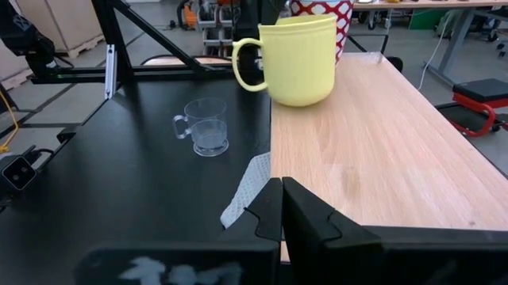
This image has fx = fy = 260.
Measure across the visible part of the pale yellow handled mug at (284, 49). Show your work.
Physical span ≈ 10.6 cm
Opposite edges: (284, 18), (284, 104)
Span in the image = 104 - 18 = 86 px
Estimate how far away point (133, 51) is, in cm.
323.3
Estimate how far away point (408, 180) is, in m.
0.215
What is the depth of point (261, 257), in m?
0.034
